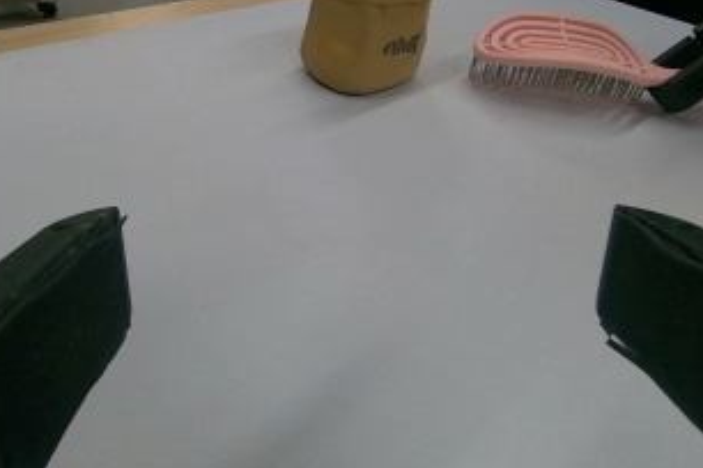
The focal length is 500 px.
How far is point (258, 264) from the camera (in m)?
0.207
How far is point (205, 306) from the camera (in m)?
0.188
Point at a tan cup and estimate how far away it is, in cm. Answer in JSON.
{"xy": [361, 47], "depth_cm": 30.6}
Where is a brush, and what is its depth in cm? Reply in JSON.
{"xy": [541, 51], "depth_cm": 33.4}
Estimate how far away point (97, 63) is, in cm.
33.7
